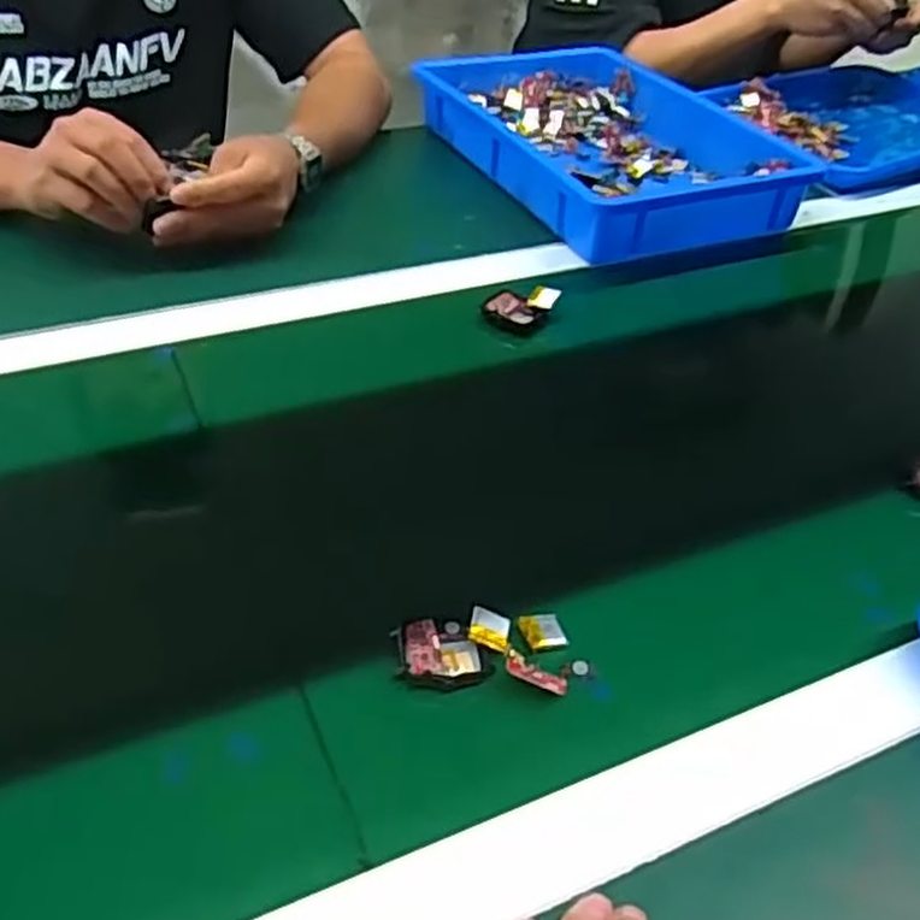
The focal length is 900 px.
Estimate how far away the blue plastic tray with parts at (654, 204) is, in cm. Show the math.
Opposite edges: (424, 63), (755, 239)
Physical size ≈ 37.2 cm
Apparent size = sqrt((755 - 424)^2 + (239 - 63)^2) = 375 px
Depth = focal length * physical size / apparent size = 900 * 37.2 / 375 = 89.3 cm
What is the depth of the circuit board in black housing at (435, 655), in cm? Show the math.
Opposite edges: (399, 664), (491, 664)
Physical size ≈ 4.5 cm
Apparent size = 491 - 399 = 92 px
Depth = focal length * physical size / apparent size = 900 * 4.5 / 92 = 44.0 cm
